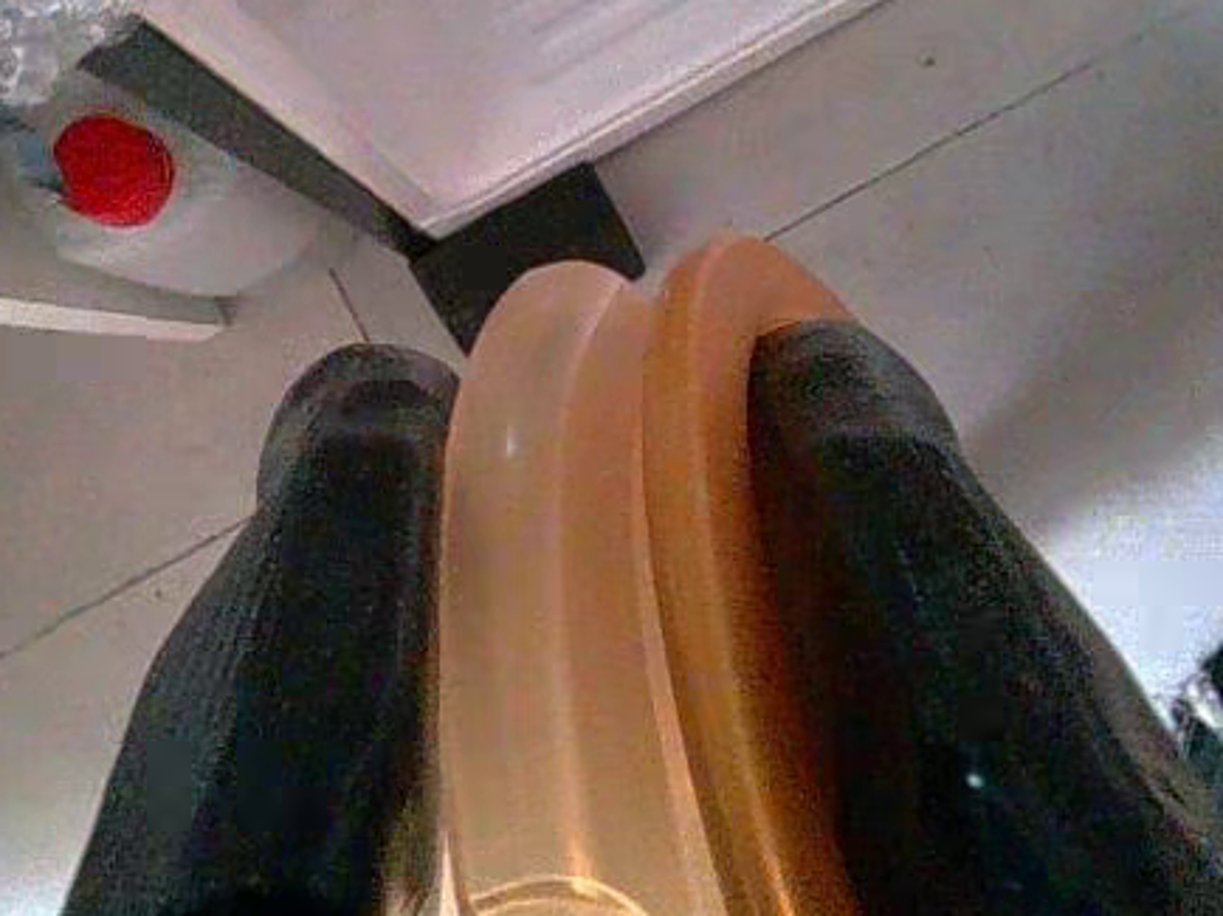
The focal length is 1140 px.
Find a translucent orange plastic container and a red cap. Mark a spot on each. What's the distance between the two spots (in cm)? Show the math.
Translucent orange plastic container: at (635, 646), depth ≈ 7.1 cm
Red cap: at (128, 178), depth ≈ 43.0 cm
Difference in the image plane ≈ 17.4 cm
Depth difference = 43.0 - 7.1 = 35.9 cm
Straight-line distance = sqrt(difference in the image plane^2 + depth difference^2) = sqrt(17.4^2 + 35.9^2) = 39.9 cm
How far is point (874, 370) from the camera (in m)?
0.083
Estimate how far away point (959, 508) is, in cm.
6.7
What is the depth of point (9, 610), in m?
0.685
